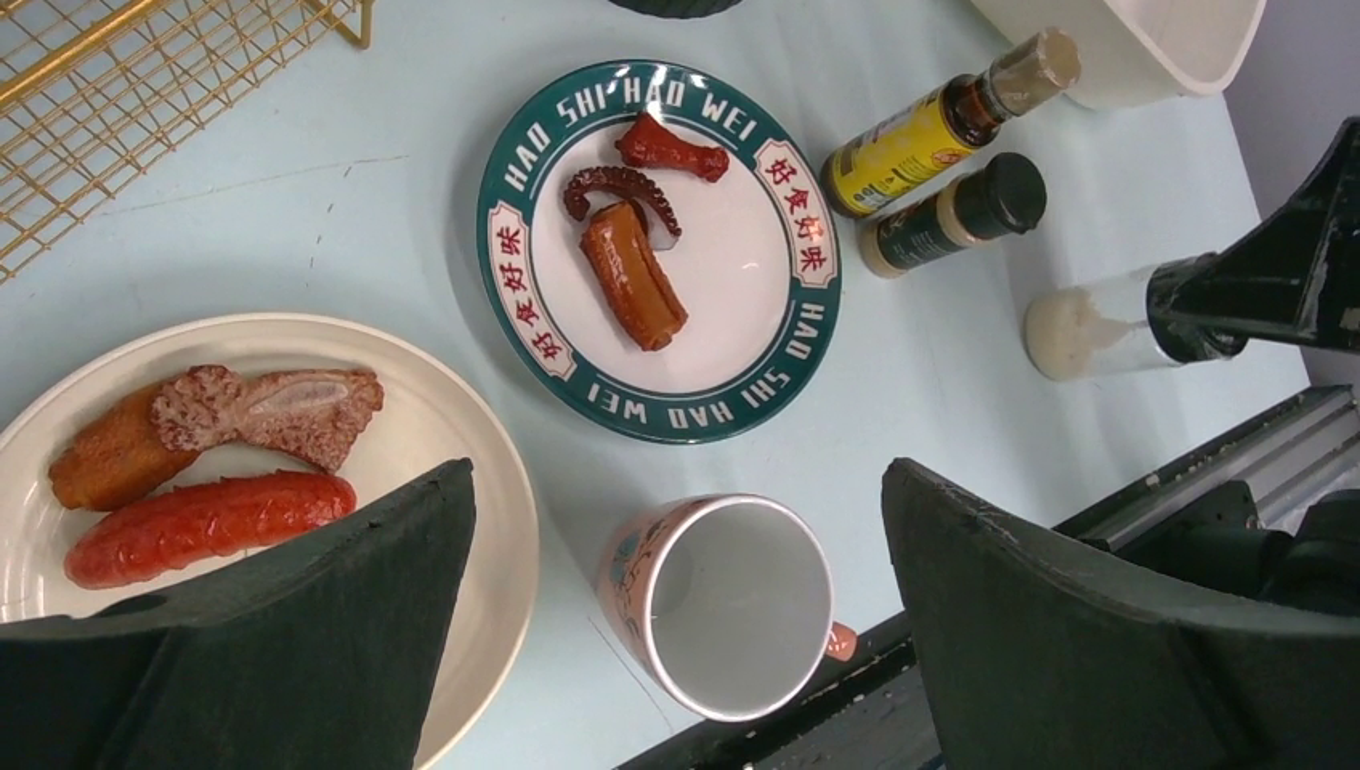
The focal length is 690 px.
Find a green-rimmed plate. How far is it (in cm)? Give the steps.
Pixel: (752, 260)
Edge pixels: (659, 63), (659, 441)
Apparent size = 441 - 63 = 378 px
Actual size ≈ 19.9 cm
Distance from the camera = focal length · actual size / apparent size = 690 · 19.9 / 378 = 36.3 cm
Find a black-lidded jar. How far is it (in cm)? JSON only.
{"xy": [988, 207], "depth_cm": 34.3}
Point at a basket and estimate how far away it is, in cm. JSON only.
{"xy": [125, 71], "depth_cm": 28.3}
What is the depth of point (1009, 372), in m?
0.47
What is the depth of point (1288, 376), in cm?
61.4
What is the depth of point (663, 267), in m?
0.37
